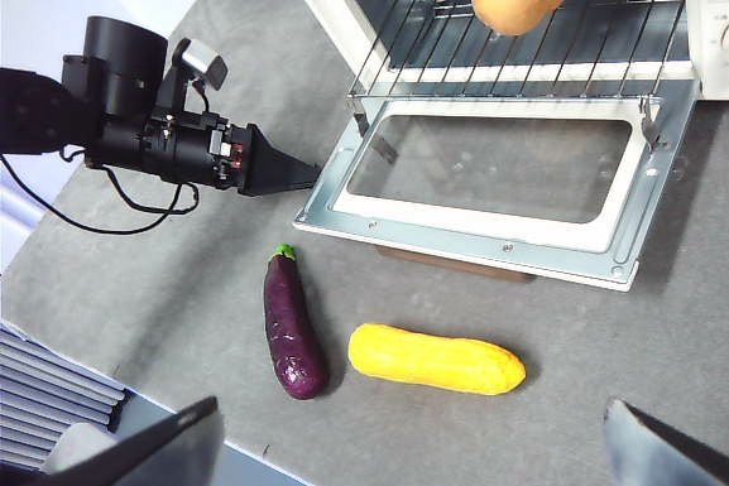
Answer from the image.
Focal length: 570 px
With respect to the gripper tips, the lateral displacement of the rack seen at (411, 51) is 2 mm to the left.
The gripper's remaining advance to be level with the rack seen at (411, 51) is 423 mm.
